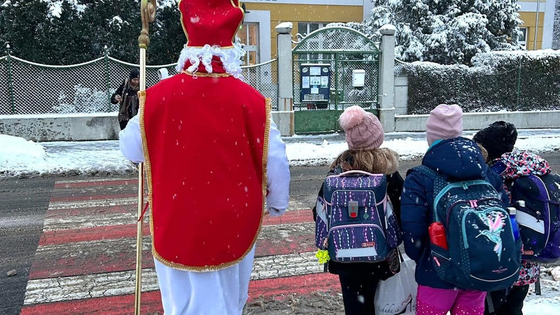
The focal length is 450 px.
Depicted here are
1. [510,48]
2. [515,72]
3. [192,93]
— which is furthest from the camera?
[510,48]

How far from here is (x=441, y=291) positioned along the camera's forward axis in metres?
2.37

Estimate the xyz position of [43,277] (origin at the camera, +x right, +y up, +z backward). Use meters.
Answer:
(-2.15, -1.09, -4.14)

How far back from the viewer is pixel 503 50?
19344 millimetres

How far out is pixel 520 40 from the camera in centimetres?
2503

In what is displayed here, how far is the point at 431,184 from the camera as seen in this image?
230 centimetres

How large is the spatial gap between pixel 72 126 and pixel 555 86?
639 inches

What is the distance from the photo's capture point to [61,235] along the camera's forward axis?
17.2 ft

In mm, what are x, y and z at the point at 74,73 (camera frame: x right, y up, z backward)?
(-5735, 2352, -12695)

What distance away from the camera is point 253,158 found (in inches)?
88.0

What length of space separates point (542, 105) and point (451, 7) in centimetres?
557

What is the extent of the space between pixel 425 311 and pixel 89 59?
15602 mm

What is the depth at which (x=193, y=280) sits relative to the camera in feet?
7.09

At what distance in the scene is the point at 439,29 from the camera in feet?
62.5

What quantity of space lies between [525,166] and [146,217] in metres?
4.48

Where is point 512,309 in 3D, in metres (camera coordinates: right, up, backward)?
(1.40, -0.92, -2.74)

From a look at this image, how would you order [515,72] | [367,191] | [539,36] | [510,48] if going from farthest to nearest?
[539,36] → [510,48] → [515,72] → [367,191]

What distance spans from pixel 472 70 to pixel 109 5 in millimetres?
12575

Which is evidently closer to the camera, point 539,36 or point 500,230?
point 500,230

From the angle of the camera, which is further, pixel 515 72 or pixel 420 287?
pixel 515 72

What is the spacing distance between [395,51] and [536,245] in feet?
59.1

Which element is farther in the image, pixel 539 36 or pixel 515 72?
pixel 539 36

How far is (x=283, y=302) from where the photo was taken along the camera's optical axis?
12.0 feet
